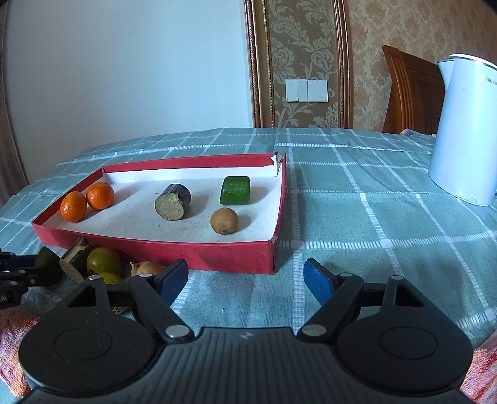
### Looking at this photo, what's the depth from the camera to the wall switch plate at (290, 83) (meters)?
0.762m

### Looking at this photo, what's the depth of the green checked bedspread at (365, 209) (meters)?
0.248m

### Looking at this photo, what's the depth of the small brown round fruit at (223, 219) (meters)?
0.218m

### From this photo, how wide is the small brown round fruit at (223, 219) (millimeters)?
26mm

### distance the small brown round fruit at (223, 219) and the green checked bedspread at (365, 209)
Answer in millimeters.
164mm

